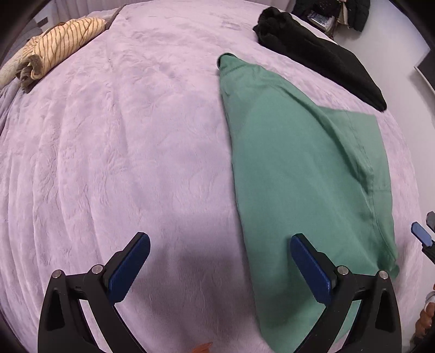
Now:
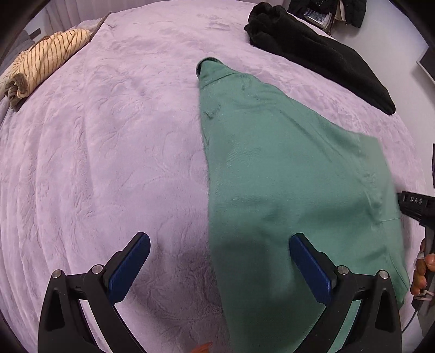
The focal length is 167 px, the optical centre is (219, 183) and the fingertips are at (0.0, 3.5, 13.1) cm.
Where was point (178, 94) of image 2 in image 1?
[203, 79]
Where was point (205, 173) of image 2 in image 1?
[228, 136]
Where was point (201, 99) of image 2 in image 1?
[222, 83]
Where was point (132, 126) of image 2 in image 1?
[166, 100]
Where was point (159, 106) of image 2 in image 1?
[188, 86]
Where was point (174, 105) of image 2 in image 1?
[201, 87]
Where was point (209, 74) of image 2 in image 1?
[227, 65]
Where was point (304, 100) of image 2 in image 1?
[303, 91]
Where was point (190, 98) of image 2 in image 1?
[213, 83]
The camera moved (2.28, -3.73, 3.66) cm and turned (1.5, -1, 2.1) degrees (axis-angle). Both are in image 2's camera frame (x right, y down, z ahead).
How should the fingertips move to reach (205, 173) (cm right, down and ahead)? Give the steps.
In image 1: (228, 136)
Lens distortion: small
Corrected for the turn = (228, 136) rotated by (-1.5, 1, -2.1) degrees = (229, 140)
Shift in y = 140 − 173 = -33 px
Pixels from centre = 140 − 183 = -43 px
Depth = (focal length × move down − pixels from centre × move ahead) ÷ shift = (167 × (-3.73) − (-43) × 3.66) ÷ (-33) = (-622.91 − (-157.38)) ÷ (-33) = -465.53 ÷ (-33) = 14.1 cm
Right of the camera = (x − centre x) × depth ÷ focal length = (205 − 219) × 14.1 ÷ 167 = -1.2 cm
Down from the camera = (y − centre y) × depth ÷ focal length = (173 − 183) × 14.1 ÷ 167 = -0.8 cm
From the fingertips = (right, down, depth) − fingertips = (-1.2, -0.8, 14.1) − (0.0, 3.5, 13.1) = (-1.2, -4.3, 1.0) cm
Between the fingers? no
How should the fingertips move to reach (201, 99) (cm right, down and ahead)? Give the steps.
In image 1: (222, 83)
Lens distortion: too large to triangulate
Depth ≈ 16.0 cm
Right of the camera ≈ -2.0 cm
Down from the camera ≈ -8.9 cm
From the fingertips = (right, down, depth) − fingertips = (-2.0, -8.9, 16.0) − (0.0, 3.5, 13.1) = (-2.0, -12.4, 2.9) cm
Between the fingers? no
